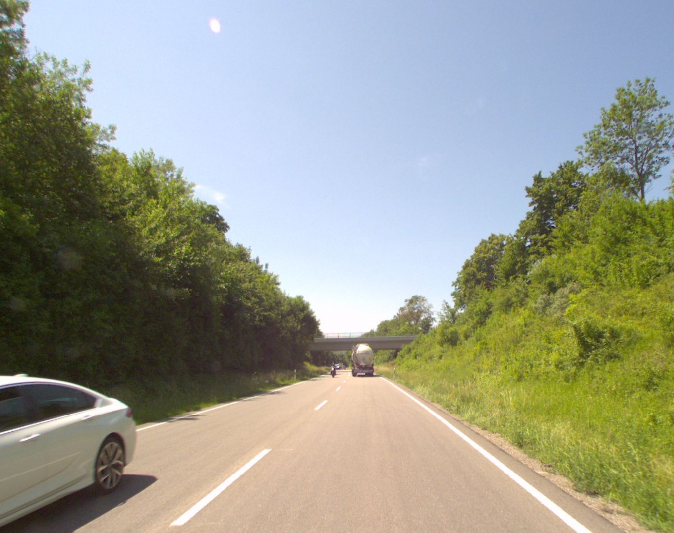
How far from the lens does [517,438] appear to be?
8.56 meters

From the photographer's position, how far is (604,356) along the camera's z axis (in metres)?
16.3

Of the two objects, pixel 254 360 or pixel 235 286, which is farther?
pixel 254 360

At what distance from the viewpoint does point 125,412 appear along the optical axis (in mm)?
6194

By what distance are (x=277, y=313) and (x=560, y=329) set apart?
104 ft

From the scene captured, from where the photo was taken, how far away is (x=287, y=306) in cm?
6092

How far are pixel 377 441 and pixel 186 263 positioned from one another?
1907cm

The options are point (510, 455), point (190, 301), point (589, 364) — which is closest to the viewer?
point (510, 455)

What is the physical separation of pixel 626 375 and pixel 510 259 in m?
43.2

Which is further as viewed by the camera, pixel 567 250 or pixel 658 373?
pixel 567 250

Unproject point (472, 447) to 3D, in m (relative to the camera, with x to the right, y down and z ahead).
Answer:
(2.38, 3.11, 7.87)

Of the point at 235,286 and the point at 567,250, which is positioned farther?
the point at 567,250

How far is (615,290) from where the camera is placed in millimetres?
23447

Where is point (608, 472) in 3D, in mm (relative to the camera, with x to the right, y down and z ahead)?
(3356, 2472, 5398)

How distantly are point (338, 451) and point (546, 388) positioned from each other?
12.6 metres

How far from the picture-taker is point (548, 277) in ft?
121

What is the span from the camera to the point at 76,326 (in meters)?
17.6

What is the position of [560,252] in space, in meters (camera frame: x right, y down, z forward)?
(19.33, -1.12, 41.33)

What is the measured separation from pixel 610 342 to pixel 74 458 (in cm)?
1733

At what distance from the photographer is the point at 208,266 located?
30.0m

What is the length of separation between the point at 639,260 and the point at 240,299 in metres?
25.9

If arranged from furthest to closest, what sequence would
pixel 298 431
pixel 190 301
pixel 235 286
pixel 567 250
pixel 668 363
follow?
pixel 567 250 → pixel 235 286 → pixel 190 301 → pixel 668 363 → pixel 298 431

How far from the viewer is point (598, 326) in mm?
16960
